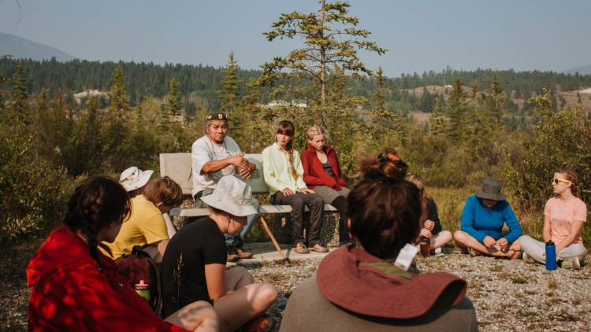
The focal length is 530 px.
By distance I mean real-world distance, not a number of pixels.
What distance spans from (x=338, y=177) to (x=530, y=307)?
321 cm

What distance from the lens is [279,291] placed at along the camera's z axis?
15.7 ft

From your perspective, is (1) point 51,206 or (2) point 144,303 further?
(1) point 51,206

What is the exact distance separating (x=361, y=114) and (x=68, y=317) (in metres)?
14.1

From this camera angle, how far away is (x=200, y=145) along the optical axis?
20.8 feet

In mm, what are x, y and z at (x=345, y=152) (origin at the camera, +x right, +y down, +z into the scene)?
(1016, -280, 10750)

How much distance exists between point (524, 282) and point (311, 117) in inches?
341

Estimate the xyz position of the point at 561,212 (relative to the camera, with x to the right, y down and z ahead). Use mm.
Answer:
(2994, 519, 5957)

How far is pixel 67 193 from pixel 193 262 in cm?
555

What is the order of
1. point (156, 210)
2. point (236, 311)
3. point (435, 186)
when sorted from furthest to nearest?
1. point (435, 186)
2. point (156, 210)
3. point (236, 311)

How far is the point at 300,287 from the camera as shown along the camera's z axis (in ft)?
6.19

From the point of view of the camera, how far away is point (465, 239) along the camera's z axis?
6355 millimetres

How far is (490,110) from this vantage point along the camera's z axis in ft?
193

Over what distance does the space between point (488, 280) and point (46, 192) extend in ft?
18.4

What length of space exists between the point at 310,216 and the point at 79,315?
4.54 m

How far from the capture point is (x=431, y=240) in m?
6.39

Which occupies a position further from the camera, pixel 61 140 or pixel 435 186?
pixel 435 186

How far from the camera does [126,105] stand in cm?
3897

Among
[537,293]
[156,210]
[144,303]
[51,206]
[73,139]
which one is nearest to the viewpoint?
[144,303]

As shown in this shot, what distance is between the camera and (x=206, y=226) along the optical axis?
3.09 metres

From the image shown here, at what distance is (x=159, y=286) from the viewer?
10.2ft

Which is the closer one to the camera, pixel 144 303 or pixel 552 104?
pixel 144 303

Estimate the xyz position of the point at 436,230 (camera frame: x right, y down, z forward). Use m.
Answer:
(1.72, 0.80, 6.49)
